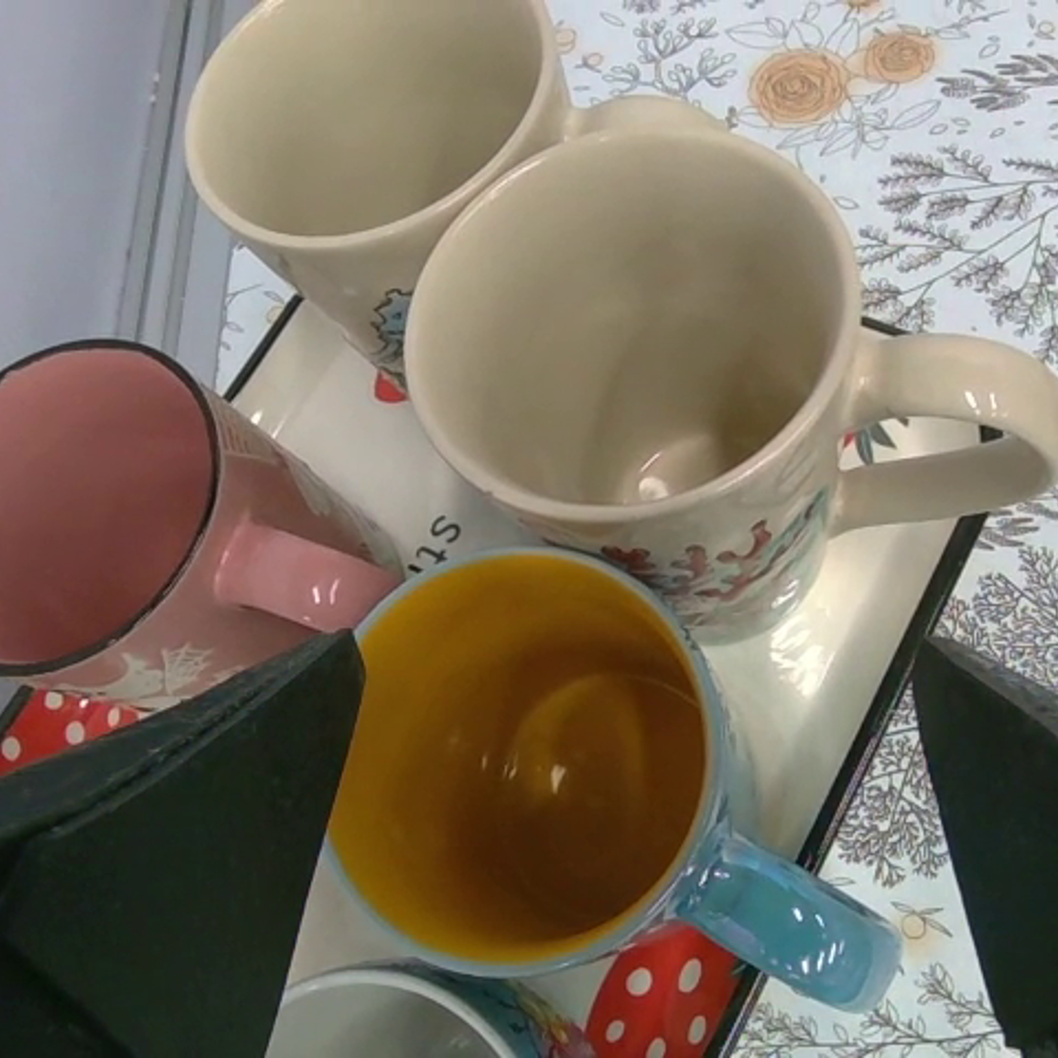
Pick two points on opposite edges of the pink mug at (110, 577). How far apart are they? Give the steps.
True size ≈ 7.6 cm
Edge pixels: (28, 682), (240, 415)
Size in pixels = √((240 - 28)² + (682 - 415)²) = 341 px
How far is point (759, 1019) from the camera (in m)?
0.267
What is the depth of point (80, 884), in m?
0.076
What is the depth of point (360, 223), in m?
0.279
